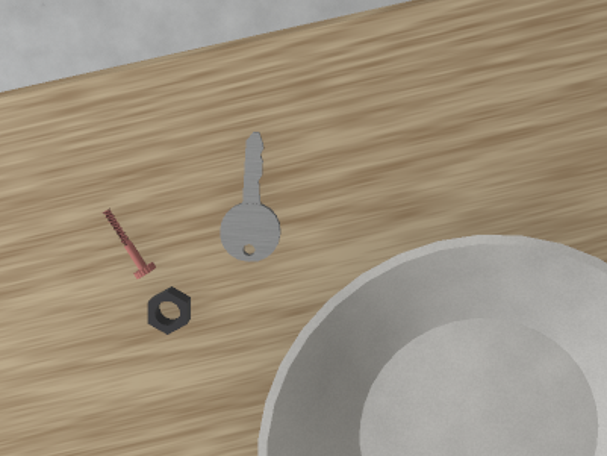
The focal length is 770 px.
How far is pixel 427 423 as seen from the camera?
0.881 ft

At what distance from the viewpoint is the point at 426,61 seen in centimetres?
24.7

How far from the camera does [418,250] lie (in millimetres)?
238

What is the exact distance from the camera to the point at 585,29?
24.2 centimetres

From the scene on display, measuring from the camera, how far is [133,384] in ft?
0.906

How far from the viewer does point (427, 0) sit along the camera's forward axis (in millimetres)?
244

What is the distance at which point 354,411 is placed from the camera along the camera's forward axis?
26.8 cm
